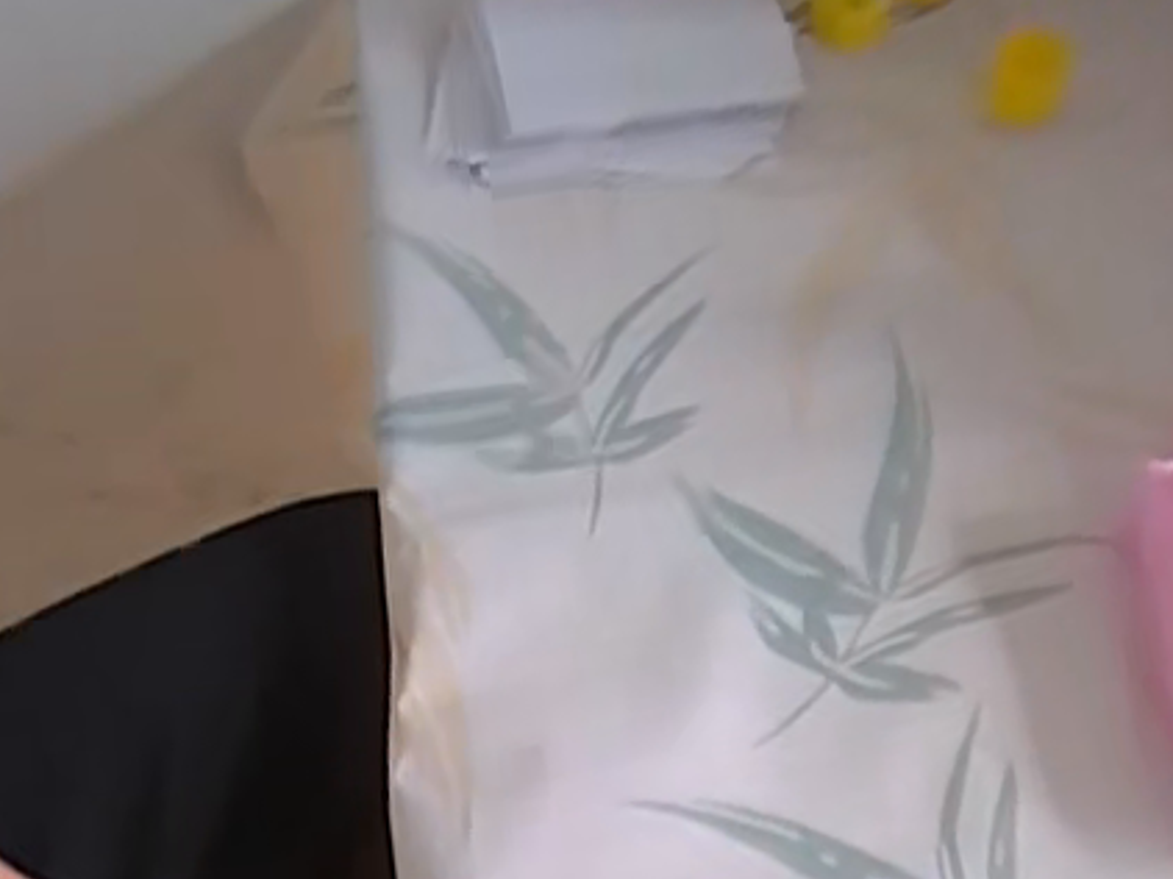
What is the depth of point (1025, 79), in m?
0.575
